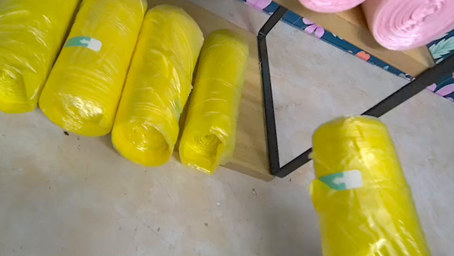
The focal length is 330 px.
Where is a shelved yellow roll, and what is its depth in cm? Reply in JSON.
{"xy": [156, 91], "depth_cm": 24.9}
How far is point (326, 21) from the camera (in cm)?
19.0
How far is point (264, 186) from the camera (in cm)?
34.0
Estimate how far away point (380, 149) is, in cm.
19.1
